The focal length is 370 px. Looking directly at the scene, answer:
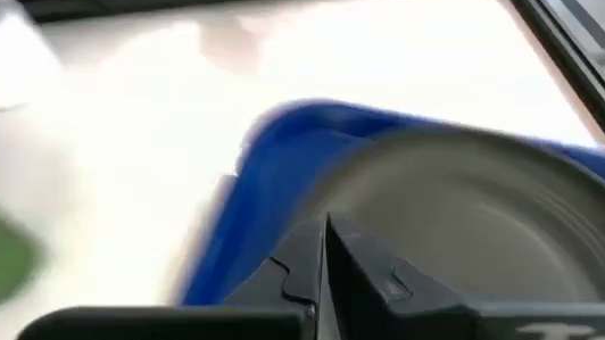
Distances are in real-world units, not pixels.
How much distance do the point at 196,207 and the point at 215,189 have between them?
24 millimetres

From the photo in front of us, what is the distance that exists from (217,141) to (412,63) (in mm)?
240

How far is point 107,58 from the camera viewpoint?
0.448 metres

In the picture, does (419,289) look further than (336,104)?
No

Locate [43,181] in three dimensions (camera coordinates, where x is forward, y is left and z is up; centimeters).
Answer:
(34.9, 24.9, -1.1)

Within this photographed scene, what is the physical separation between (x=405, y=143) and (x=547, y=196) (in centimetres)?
11.6

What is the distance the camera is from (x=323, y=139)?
347mm

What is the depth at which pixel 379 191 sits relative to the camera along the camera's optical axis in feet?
0.962

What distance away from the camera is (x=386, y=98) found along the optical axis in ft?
1.290

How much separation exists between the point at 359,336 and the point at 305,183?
9.73 inches

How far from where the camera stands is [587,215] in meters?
0.274

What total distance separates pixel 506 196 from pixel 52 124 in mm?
449

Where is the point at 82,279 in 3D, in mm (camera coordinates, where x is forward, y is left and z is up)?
(286, 173, -86)

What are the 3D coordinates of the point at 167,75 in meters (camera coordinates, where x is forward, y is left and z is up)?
(0.427, 0.157, 0.110)

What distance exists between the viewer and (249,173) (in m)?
0.316

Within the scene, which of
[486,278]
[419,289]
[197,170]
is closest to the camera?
[419,289]

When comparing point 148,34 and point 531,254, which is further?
point 148,34

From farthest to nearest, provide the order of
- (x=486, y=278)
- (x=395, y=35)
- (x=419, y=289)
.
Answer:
1. (x=395, y=35)
2. (x=486, y=278)
3. (x=419, y=289)

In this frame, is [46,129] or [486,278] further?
[46,129]

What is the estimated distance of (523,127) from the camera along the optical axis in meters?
0.358

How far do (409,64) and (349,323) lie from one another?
1.307 feet

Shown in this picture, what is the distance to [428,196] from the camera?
0.300 m

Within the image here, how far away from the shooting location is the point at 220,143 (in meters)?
0.365
